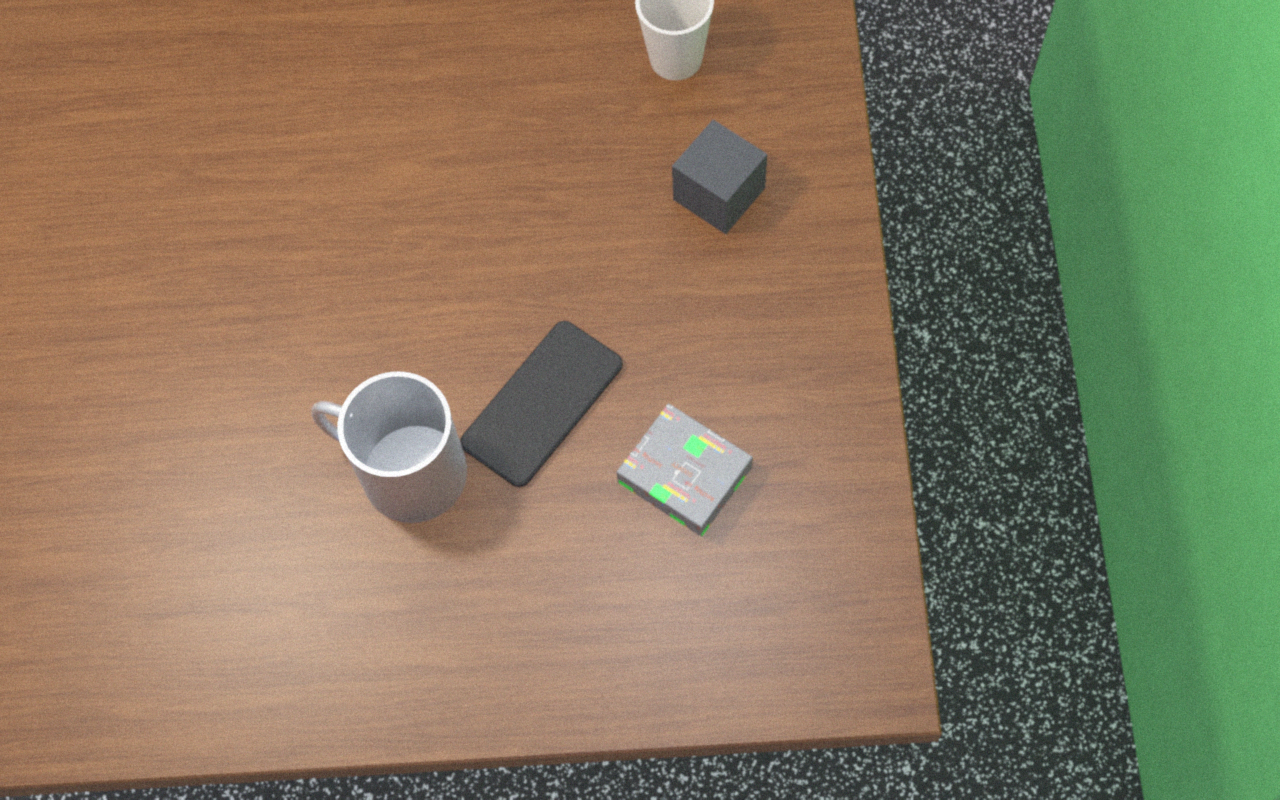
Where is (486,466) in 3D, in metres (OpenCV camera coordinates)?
(-0.125, 0.054, 1.483)

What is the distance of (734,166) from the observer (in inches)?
60.01

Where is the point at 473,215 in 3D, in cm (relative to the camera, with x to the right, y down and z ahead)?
(-14.5, -16.1, 158.0)

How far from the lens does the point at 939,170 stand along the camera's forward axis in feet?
8.108

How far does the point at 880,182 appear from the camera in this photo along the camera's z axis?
97.13 inches

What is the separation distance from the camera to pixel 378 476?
1376mm

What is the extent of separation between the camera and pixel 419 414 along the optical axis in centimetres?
147.4

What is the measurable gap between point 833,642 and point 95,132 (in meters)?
0.798

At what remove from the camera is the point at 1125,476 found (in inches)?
83.51

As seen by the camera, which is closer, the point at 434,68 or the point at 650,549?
the point at 650,549

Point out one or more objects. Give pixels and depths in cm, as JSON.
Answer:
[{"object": "phone", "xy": [541, 403], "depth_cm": 149.8}, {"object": "cup", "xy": [676, 46], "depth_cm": 156.7}]

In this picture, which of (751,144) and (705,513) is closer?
(705,513)

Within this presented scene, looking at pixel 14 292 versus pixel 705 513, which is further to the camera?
pixel 14 292

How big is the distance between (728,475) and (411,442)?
0.264 meters

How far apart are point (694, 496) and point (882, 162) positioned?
45.21 inches

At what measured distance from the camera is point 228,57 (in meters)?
1.654

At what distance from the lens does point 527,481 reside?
1.473 m

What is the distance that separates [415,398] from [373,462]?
0.258 feet
